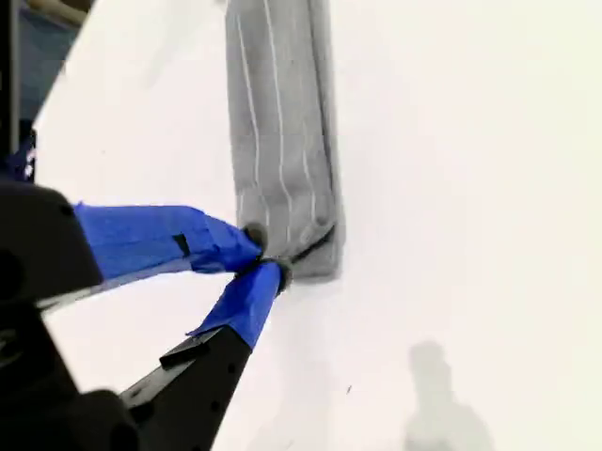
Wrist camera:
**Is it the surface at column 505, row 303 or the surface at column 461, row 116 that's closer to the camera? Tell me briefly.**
The surface at column 505, row 303.

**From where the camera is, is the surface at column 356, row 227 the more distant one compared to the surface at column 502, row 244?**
Yes

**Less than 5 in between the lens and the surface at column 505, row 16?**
No

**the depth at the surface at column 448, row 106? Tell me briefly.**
Estimated at 9.0 in.

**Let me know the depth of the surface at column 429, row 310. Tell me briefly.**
Estimated at 8.4 in.

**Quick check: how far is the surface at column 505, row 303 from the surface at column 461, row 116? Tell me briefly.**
Estimated: 3.9 in.

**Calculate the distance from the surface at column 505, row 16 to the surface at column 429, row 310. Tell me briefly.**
About 6.0 in apart.

